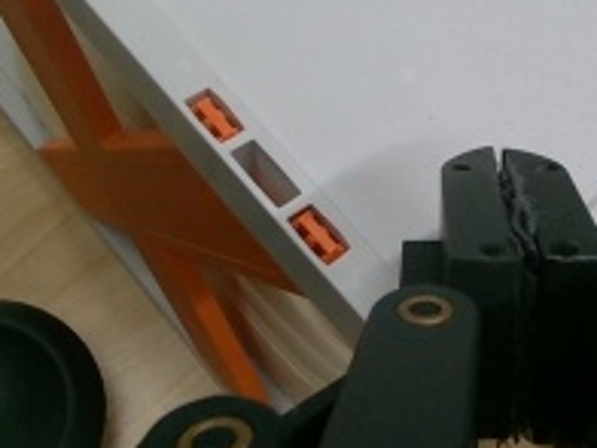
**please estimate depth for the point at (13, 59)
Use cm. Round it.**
Relative to the camera, the point at (13, 59) sits at a depth of 31 cm.

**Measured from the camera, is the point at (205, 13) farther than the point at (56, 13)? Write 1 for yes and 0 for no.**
0

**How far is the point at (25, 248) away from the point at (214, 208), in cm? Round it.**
Measured point to point, the point at (25, 248) and the point at (214, 208) are 17 cm apart.

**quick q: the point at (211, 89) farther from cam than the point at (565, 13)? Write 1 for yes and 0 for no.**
0

